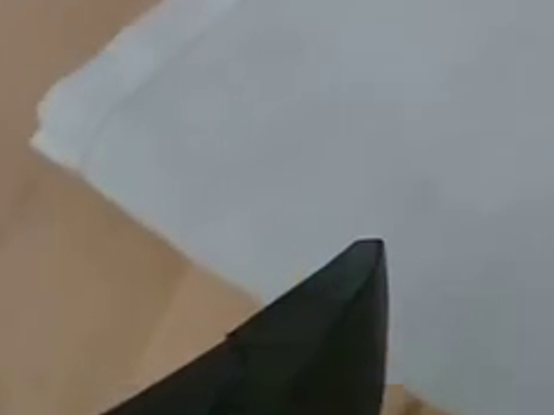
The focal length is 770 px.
The point at (227, 194) and the point at (41, 1): distance in mm?
roughly 79 mm

Need the closer of the point at (411, 215) and the point at (206, 24) to the camera.
the point at (411, 215)

So which is further, the point at (227, 194) or the point at (41, 1)?
the point at (41, 1)

Work out how far the point at (175, 187) is from the camera's viewpoint. In mm, please.
roughly 180 mm

